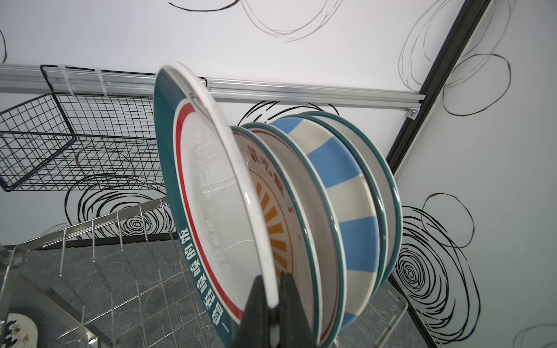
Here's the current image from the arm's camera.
I want to know how far the spot at pixel column 141, row 179 is from the camera. Say it as you would aloud. Answer: Twenty inches.
Camera-to-spot at pixel column 263, row 51 range? Say it as you would aloud. Answer: Fifteen inches.
is the spot at pixel column 499, row 32 further away than 30 inches from cam Answer: No.
Which is at less depth: the spot at pixel column 423, row 98 or the spot at pixel column 307, row 139? Answer: The spot at pixel column 307, row 139.
what depth is the spot at pixel column 389, row 133 at
Say it as you would aloud. Answer: Twenty-two inches.
Quick one: depth of the spot at pixel column 279, row 51? Say it as you would aloud. Answer: Fifteen inches.
Work out how far the spot at pixel column 279, row 51 is from the spot at pixel column 307, row 139. Say it as you would aloud. Answer: Twelve inches.
